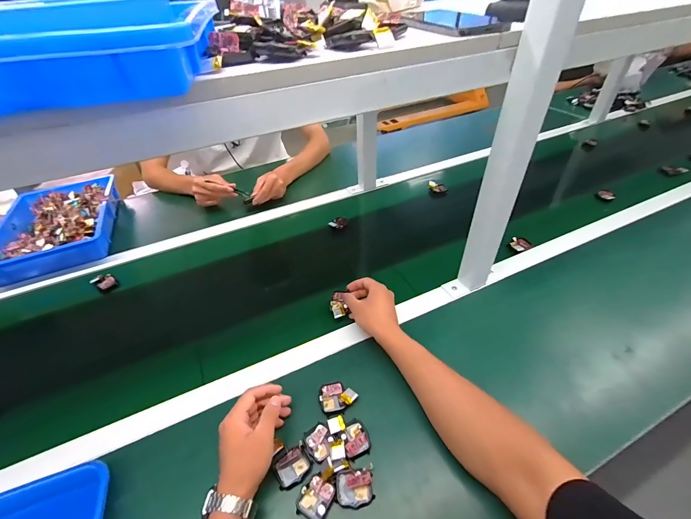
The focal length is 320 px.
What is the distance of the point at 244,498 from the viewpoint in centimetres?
35.8

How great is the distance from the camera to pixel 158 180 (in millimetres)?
911

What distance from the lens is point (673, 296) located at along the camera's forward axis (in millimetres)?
772

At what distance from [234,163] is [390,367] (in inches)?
35.13

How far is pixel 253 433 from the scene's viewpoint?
1.302 ft

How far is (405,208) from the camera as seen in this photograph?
978 millimetres

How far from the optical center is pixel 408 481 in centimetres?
39.6

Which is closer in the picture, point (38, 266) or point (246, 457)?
point (246, 457)

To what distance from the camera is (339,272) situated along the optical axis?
1.32 m

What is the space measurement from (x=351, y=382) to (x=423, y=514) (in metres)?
0.18

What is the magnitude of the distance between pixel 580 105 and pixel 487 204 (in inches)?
41.48

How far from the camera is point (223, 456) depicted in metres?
0.38

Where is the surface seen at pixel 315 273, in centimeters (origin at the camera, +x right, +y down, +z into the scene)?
(-12.2, 5.4, 129.1)

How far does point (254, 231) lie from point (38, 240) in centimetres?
71.7

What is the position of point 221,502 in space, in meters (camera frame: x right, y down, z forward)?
(-0.137, 0.268, 0.355)

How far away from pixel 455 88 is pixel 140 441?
679 millimetres

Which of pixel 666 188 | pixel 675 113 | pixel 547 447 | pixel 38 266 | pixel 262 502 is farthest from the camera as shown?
pixel 675 113

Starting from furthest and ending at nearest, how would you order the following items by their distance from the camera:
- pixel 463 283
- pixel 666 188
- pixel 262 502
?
pixel 666 188 > pixel 463 283 > pixel 262 502

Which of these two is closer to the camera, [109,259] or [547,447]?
[547,447]

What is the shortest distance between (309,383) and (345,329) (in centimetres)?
11.5

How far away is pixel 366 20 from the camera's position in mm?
344

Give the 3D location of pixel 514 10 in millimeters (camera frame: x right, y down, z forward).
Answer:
(219, -322, 415)

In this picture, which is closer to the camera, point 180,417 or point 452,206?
point 180,417
